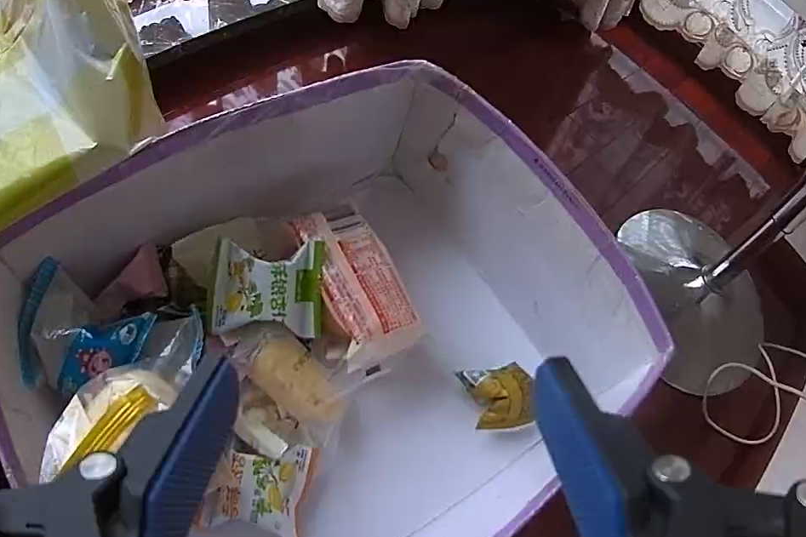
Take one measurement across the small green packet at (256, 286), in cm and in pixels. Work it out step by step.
Real size ≈ 6.5 cm
Edges: (213, 284), (320, 290)
Size in pixels = √((320 - 213)² + (290 - 284)²) = 107 px
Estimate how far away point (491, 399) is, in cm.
31.0
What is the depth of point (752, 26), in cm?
109.9
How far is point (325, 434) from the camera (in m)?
0.289
